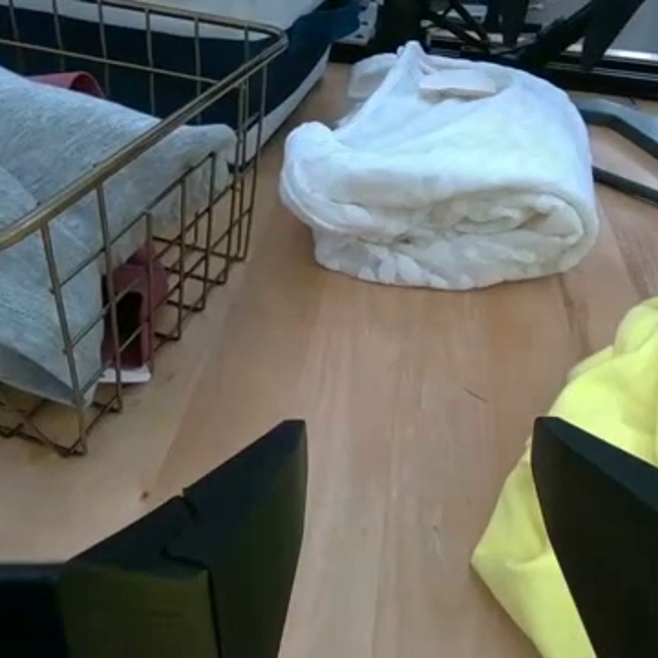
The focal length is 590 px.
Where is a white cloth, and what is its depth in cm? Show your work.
Position in the image: (439, 192)
Edge pixels: (286, 153), (590, 181)
Apparent span = √((590 - 286)² + (181 - 153)²) = 305 px
Real span ≈ 16.7 cm
Depth = focal length × real span / apparent span = 590 × 16.7 / 305 = 32.3 cm
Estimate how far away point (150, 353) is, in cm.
27.6
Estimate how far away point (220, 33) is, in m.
0.346
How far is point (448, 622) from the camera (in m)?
0.204
